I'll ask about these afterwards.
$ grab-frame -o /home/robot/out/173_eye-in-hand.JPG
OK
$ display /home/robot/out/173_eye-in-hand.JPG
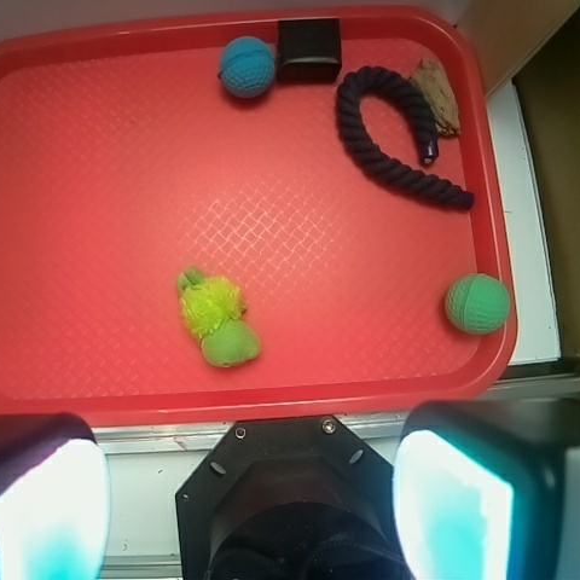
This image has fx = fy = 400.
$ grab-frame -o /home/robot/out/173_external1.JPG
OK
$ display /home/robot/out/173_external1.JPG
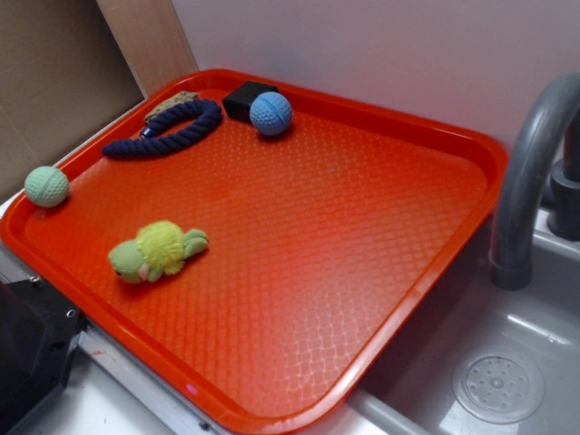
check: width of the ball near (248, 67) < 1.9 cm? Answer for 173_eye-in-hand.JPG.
No
